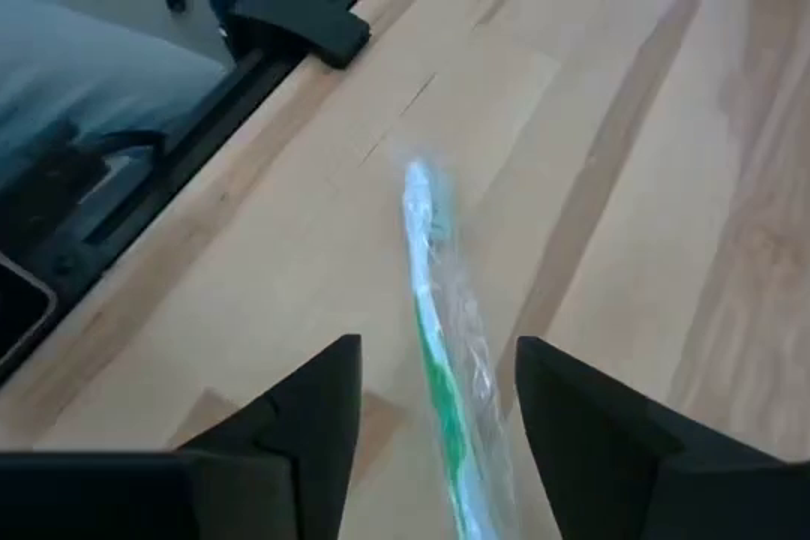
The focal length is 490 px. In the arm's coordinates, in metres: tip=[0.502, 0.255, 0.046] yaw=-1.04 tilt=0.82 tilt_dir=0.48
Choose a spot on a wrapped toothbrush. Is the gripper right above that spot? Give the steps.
Wrapped toothbrush: pixel (437, 338)
Spot straight below the gripper: (418, 398)
Error right in the image ~ 0.007 m
Error up in the image ~ 0.019 m
Image right, in the arm's axes = (cos(yaw), sin(yaw)) = (cos(-1.04), sin(-1.04)) = (0.506, -0.862)
Image up, in the arm's axes = (-sin(yaw), cos(yaw)) = (0.862, 0.506)
Move = error right * image right + error up * image up = 0.007 * (0.506, -0.862) + 0.019 * (0.862, 0.506) = (0.020, 0.004) m
Goal = tip + move = (0.502, 0.255) + (0.020, 0.004) = (0.522, 0.259) m
Distance to move = sqrt(0.020**2 + 0.004**2) = 0.02040 m
Lined up (within 0.02 m)? 0.02040 >= 0.02, so no
